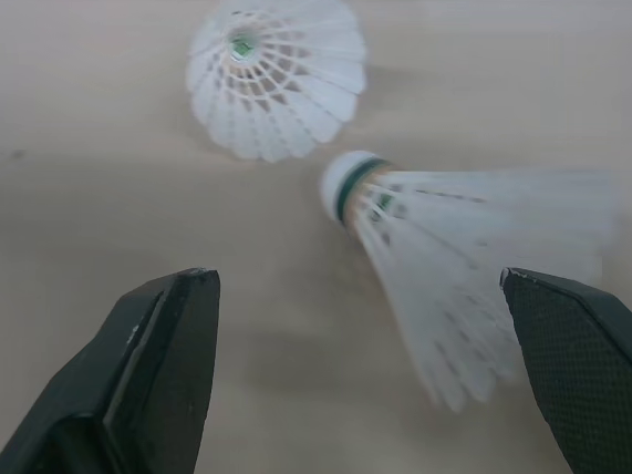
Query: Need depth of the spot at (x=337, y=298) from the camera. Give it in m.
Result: It's 0.133 metres away.
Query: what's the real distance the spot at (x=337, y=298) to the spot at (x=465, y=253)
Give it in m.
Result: It's about 0.040 metres.
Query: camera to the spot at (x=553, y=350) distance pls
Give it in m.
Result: 0.080 metres, roughly.
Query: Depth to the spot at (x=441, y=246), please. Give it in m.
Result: 0.119 metres, roughly.
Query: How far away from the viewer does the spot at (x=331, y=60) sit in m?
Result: It's roughly 0.171 metres from the lens.
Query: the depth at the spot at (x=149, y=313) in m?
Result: Looks like 0.070 metres.
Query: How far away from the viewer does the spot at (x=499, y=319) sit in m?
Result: Roughly 0.108 metres from the viewpoint.
